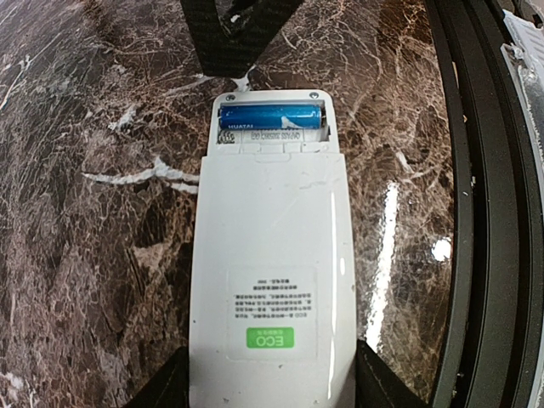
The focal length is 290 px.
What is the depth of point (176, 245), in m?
0.116
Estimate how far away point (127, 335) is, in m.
0.104
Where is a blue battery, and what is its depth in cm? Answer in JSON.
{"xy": [235, 116], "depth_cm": 11.8}
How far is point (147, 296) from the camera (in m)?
0.109
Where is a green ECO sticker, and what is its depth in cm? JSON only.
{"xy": [263, 337], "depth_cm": 8.4}
